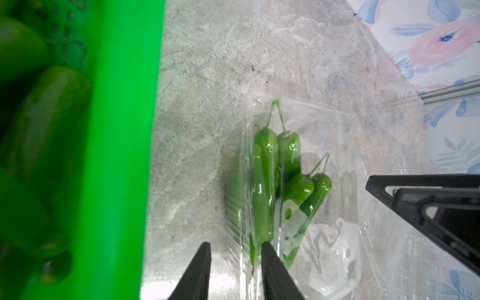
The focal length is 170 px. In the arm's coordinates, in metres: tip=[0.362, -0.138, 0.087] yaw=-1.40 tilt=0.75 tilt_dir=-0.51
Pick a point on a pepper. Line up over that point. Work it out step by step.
Pepper: pixel (57, 100)
Where the gripper would land: (198, 217)
Gap right in the picture ≈ -0.088 m
Gap up in the picture ≈ 0.075 m
Picture right, in the arm's axes = (cos(yaw), sin(yaw)) = (cos(-1.40), sin(-1.40)) = (0.170, -0.985)
Picture up, in the arm's axes = (-sin(yaw), cos(yaw)) = (0.985, 0.170)
Move = gap right * picture right + gap up * picture up = -0.088 * (0.170, -0.985) + 0.075 * (0.985, 0.170) = (0.059, 0.099) m
Goal = tip + move = (0.362, -0.138) + (0.059, 0.099) = (0.421, -0.039) m
Distance to move = sqrt(0.059^2 + 0.099^2) = 0.115 m
Lined up to begin with (within 0.02 m)? 0.115 >= 0.02, so no
